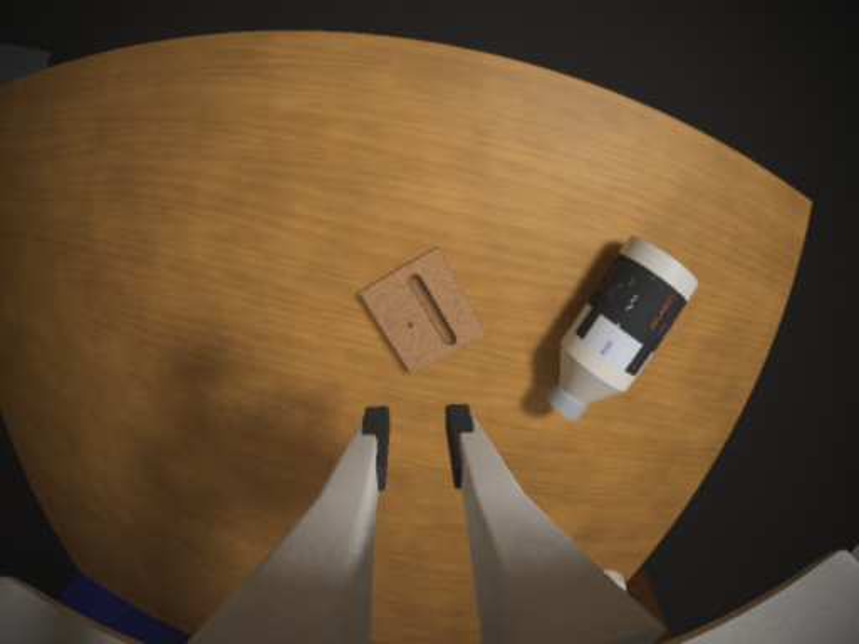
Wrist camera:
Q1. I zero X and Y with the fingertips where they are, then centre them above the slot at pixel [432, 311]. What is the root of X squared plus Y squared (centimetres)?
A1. 1

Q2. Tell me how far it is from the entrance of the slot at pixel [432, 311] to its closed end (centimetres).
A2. 1

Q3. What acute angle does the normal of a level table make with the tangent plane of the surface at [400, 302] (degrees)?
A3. 90

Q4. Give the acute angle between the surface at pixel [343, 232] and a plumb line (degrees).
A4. 90

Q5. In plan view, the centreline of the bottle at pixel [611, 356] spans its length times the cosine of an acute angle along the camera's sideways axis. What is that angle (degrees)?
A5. 61

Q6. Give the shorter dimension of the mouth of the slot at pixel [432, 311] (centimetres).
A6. 1

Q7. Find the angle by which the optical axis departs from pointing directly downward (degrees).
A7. 19

